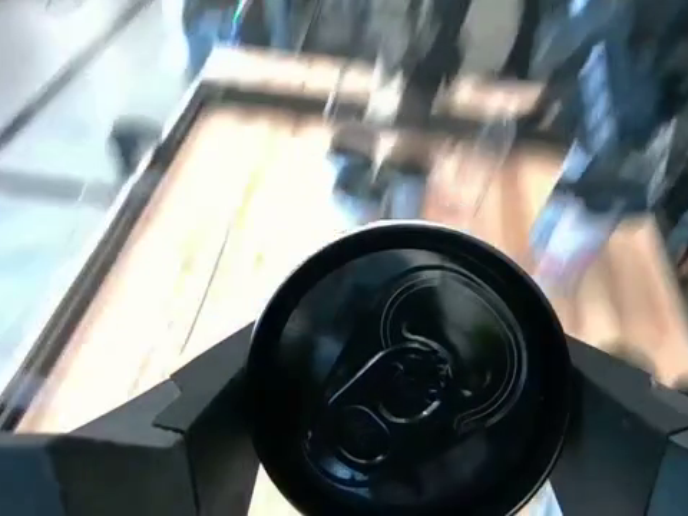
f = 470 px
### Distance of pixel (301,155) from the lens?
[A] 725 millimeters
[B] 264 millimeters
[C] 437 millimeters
[A] 725 millimeters

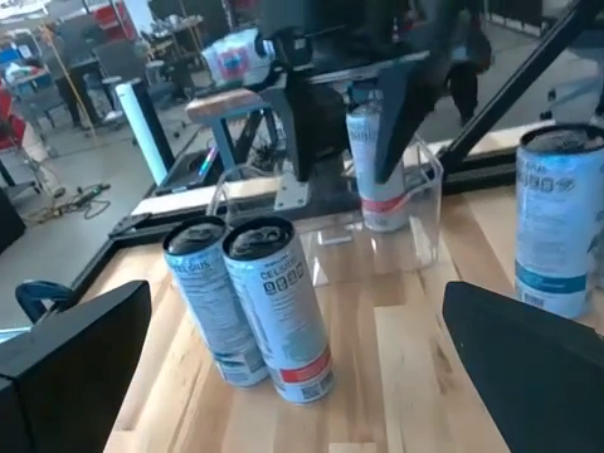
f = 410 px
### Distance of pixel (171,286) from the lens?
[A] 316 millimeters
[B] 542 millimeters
[B] 542 millimeters

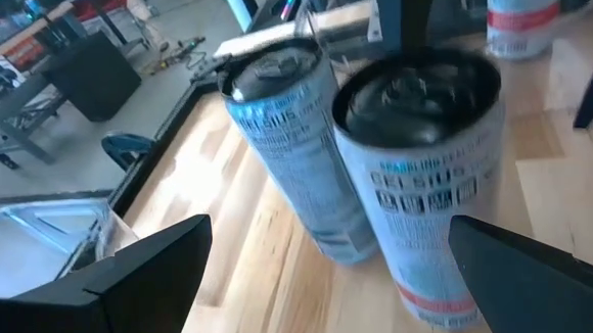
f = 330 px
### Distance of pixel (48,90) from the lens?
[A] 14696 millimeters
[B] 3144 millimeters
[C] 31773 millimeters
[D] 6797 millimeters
[B] 3144 millimeters

